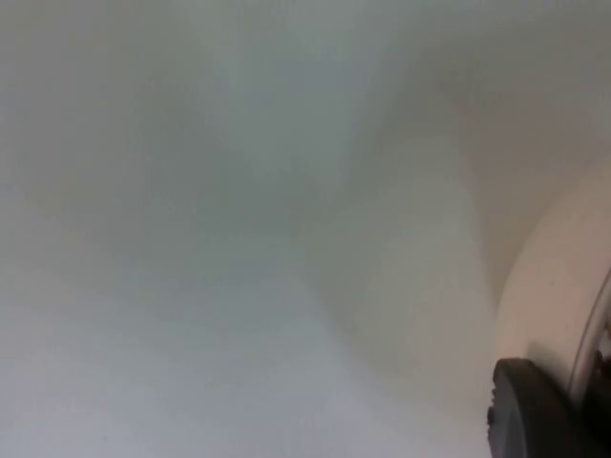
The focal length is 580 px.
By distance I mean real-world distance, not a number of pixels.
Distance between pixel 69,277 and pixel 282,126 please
Roughly 7.5 centimeters.
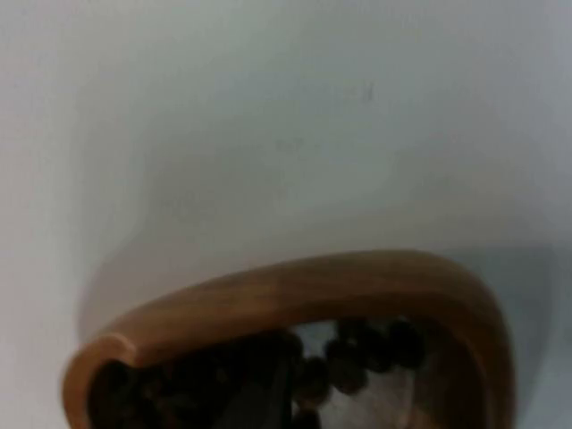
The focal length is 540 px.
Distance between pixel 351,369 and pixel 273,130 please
Roughly 5.8 centimeters.
